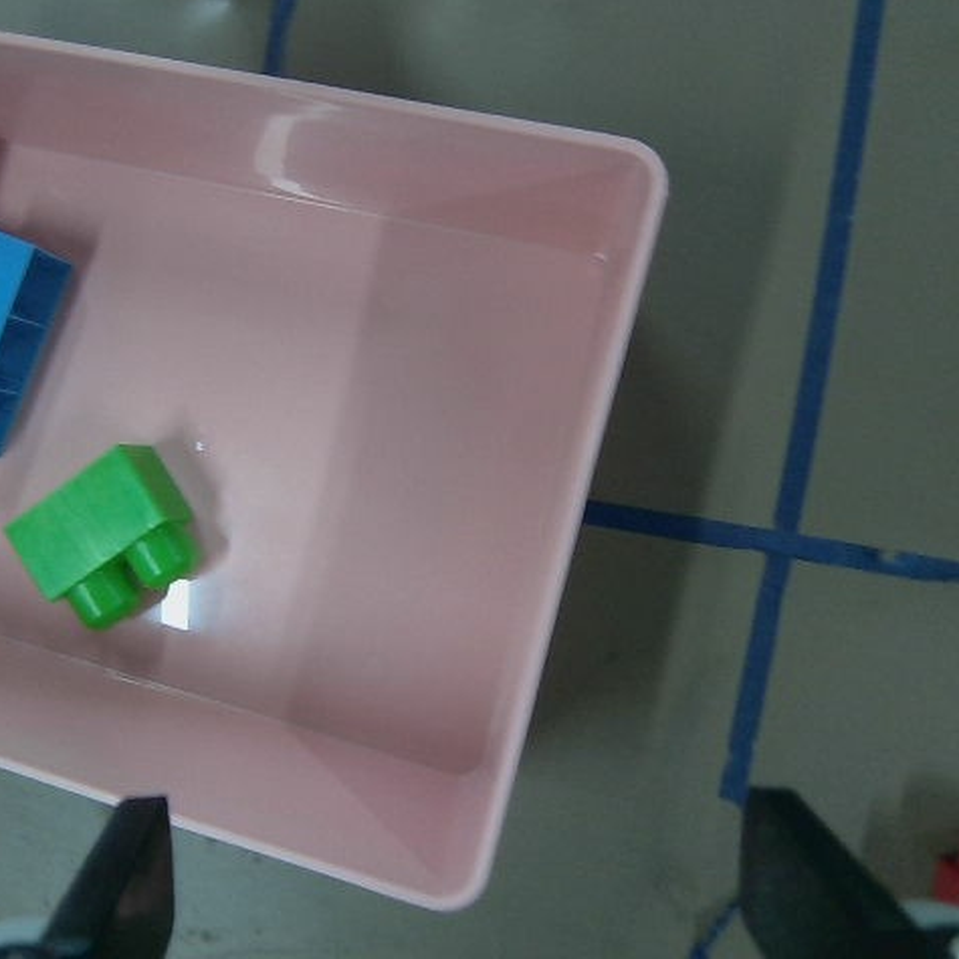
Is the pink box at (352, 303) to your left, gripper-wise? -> yes
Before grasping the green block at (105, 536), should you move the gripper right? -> no
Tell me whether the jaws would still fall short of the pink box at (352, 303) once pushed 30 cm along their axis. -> no
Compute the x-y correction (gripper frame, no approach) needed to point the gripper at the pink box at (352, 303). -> left 2.5 cm, up 10.8 cm
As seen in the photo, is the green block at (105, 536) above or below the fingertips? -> above
